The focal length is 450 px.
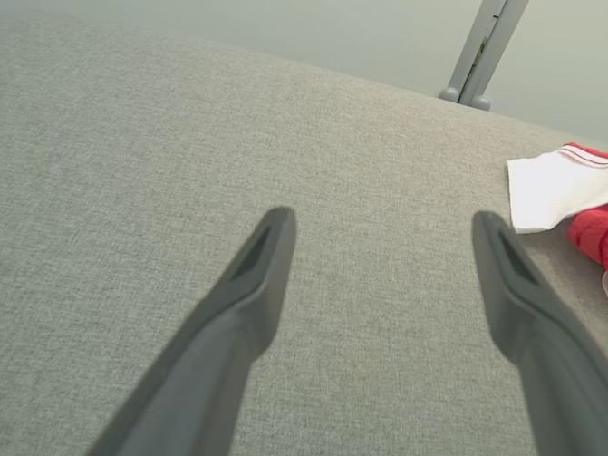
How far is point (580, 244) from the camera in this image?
0.284m

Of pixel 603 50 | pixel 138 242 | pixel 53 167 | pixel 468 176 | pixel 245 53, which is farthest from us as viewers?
pixel 603 50

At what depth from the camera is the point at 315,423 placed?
0.688ft

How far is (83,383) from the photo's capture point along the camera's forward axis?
207mm

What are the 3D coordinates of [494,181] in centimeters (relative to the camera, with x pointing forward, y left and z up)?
(36.2, -16.4, 4.0)

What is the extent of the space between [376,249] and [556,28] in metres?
0.738

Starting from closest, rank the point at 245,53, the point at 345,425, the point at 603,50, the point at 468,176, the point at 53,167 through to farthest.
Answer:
the point at 345,425 → the point at 53,167 → the point at 468,176 → the point at 245,53 → the point at 603,50

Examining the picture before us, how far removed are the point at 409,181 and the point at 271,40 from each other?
0.593 m

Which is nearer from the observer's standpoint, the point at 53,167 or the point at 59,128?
the point at 53,167

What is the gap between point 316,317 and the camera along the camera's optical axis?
0.243m

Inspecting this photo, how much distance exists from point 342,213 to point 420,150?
0.408 ft

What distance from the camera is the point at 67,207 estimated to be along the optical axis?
26.8cm

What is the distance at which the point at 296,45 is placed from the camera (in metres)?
0.822

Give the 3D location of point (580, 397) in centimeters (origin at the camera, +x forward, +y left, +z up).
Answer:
(5.8, -3.9, -2.4)

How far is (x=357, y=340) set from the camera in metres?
0.238

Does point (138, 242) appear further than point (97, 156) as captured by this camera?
No

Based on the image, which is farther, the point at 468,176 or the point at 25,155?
the point at 468,176

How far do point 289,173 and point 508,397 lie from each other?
0.652 feet

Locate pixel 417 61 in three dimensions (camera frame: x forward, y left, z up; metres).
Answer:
(0.817, -0.218, 0.324)

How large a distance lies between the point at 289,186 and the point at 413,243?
3.69 inches

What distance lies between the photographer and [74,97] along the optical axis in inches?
13.55

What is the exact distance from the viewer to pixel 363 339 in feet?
0.784

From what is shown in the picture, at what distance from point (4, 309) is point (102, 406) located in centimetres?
6.8
